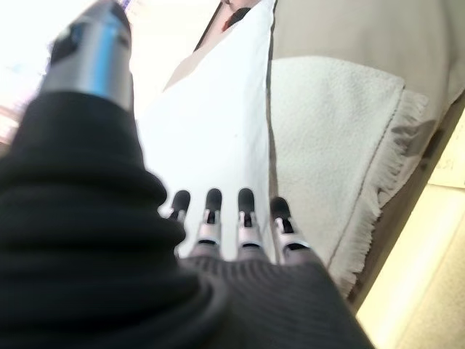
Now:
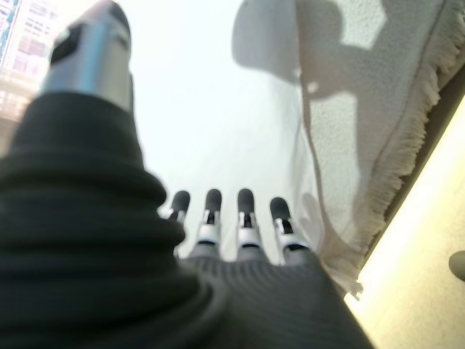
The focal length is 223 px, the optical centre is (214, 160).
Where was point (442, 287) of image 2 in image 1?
out of view
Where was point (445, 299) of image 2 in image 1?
out of view
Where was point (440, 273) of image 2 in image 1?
out of view
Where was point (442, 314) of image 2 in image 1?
out of view
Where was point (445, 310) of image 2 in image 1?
out of view
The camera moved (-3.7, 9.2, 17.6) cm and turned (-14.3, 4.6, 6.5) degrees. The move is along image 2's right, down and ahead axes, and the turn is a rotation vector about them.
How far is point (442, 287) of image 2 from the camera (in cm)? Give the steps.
Same point in image 1: out of view, so can't triangulate
Estimated depth ≈ 43.9 cm
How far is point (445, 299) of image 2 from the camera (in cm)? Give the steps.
Same point in image 1: out of view, so can't triangulate
Estimated depth ≈ 43.0 cm
